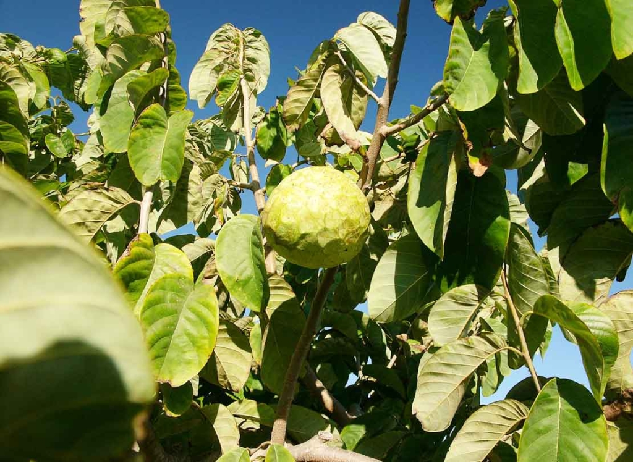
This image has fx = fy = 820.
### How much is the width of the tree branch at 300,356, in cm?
Best guess: 1.3 cm.

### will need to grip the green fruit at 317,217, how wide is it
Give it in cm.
9.9 cm wide.

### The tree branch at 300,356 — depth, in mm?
It's 822 mm away.

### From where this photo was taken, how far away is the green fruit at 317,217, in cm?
It's roughly 74.2 cm from the lens.

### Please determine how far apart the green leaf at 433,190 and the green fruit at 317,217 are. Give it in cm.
About 11.5 cm, straight-line.

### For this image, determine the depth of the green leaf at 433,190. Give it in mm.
It's 768 mm away.

